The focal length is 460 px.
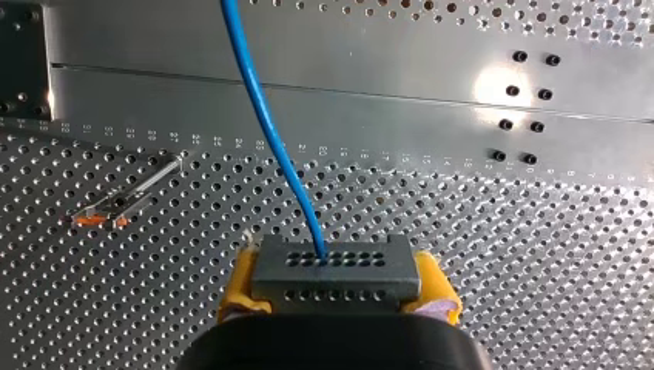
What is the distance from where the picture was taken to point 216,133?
43.5 cm

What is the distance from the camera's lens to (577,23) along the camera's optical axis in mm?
408

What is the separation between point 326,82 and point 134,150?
191 mm

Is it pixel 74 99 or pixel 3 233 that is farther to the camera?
pixel 3 233

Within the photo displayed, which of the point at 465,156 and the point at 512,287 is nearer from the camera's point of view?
the point at 465,156

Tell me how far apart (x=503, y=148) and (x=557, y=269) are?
5.68 inches

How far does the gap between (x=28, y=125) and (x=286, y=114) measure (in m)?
0.238

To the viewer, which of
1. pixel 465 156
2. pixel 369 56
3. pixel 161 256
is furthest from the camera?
pixel 161 256

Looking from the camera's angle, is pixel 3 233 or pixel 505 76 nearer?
pixel 505 76

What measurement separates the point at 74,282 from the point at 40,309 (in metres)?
0.051

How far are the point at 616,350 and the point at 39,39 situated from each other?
65.4 cm

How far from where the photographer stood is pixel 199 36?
0.409m

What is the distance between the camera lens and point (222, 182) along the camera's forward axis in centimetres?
44.9

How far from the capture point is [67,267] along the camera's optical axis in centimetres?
47.5

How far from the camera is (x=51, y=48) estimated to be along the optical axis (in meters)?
0.411

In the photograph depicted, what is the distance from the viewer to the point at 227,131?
0.435m

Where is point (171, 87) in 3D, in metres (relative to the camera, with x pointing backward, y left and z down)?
(-0.422, 0.142, -0.101)

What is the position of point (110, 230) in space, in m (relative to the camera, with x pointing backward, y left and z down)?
(-0.465, 0.218, 0.032)

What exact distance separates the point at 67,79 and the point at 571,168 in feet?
1.561

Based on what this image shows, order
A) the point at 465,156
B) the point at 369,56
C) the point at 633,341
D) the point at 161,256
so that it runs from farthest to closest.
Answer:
the point at 633,341 > the point at 161,256 > the point at 465,156 > the point at 369,56

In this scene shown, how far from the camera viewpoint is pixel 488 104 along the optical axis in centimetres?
42.9

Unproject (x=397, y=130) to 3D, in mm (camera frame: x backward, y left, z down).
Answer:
(-435, -64, -64)

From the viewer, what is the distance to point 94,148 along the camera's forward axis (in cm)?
43.8
